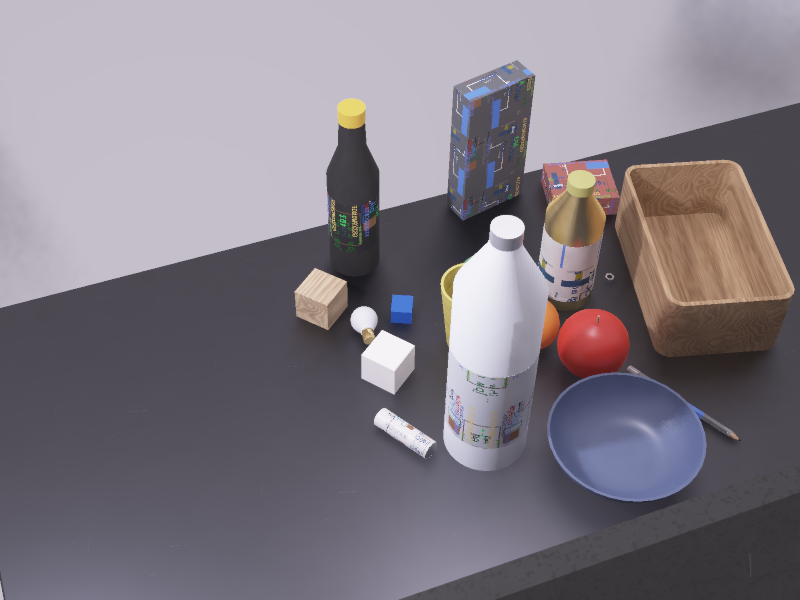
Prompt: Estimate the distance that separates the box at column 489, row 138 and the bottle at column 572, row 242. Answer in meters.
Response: Approximately 0.2 m.

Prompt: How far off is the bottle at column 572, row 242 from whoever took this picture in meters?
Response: I'd say 1.3 m.

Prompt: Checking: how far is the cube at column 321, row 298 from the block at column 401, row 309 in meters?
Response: Around 0.1 m.

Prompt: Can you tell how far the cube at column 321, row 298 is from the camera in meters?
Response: I'd estimate 1.4 m.

